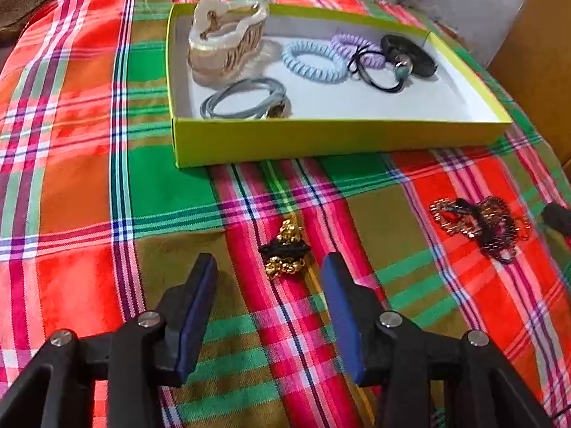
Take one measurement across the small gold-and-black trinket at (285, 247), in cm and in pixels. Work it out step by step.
Actual span ≈ 2.0 cm
Edge pixels: (261, 257), (304, 240)
Apparent span = √((304 − 261)² + (257 − 240)²) = 46 px
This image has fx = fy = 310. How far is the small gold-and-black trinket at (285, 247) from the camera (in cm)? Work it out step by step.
Distance = focal length × actual span ÷ apparent span = 310 × 2.0 ÷ 46 = 13.5 cm
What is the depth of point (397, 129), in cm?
16.8
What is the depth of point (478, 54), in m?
1.102
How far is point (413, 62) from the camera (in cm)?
25.2
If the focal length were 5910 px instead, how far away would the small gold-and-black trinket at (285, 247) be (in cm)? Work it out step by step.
Distance = focal length × actual span ÷ apparent span = 5910 × 2.0 ÷ 46 = 257.0 cm
